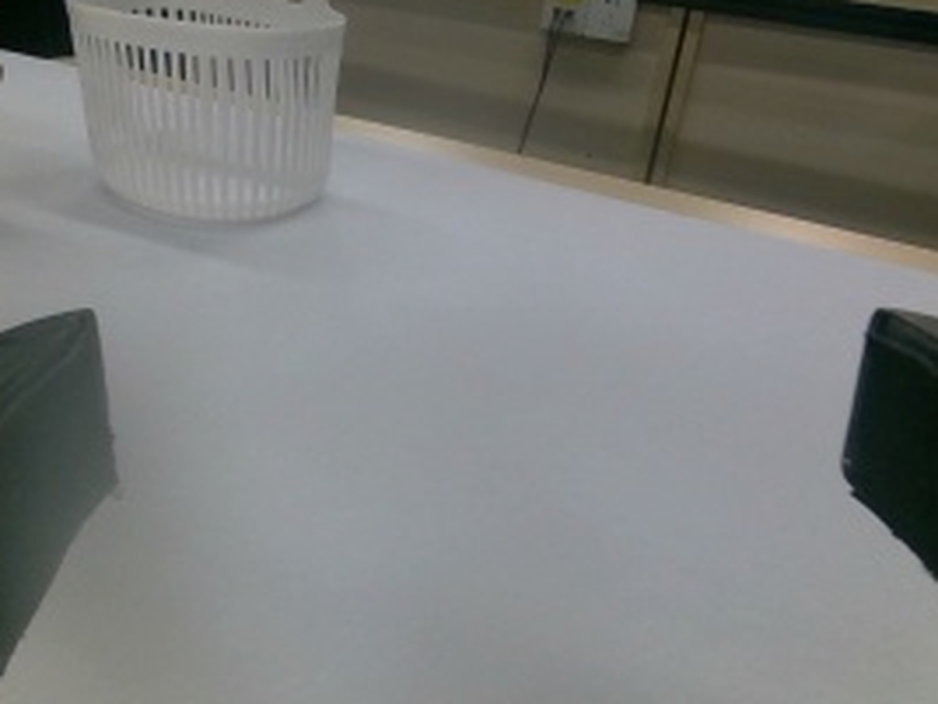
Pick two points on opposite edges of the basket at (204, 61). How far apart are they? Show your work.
True size ≈ 12.5 cm
Edge pixels: (80, 86), (339, 44)
Apparent size = √((339 − 80)² + (86 − 44)²) = 262 px
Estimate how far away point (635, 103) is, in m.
1.462
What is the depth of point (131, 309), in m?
0.293
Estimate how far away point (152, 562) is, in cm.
19.1
